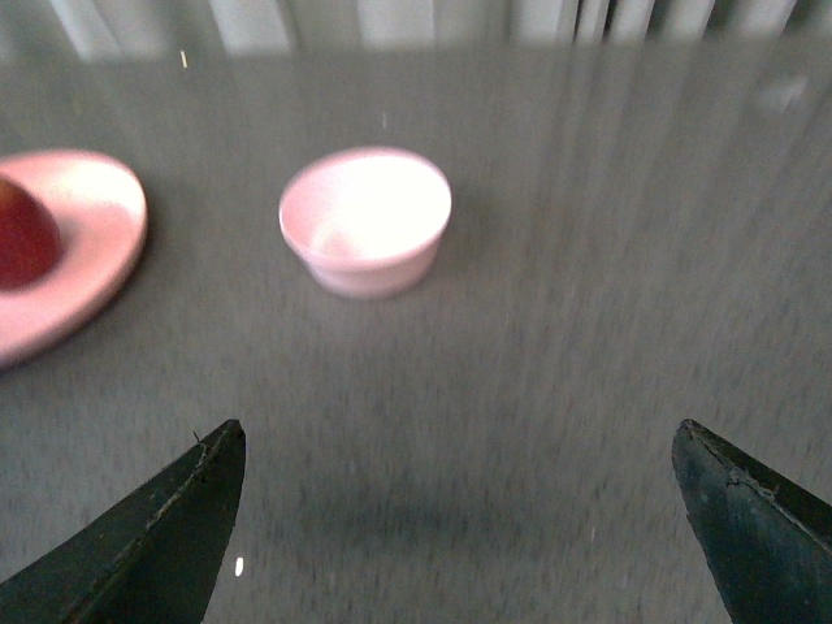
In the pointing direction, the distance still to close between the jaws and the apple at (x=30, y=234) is 265mm.
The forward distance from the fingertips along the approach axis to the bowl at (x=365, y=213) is 326mm.
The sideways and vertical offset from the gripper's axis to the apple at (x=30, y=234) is 281mm left and 60mm down.
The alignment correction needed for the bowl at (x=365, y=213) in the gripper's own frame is 50mm left and 66mm down.
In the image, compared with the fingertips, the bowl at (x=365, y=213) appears higher.
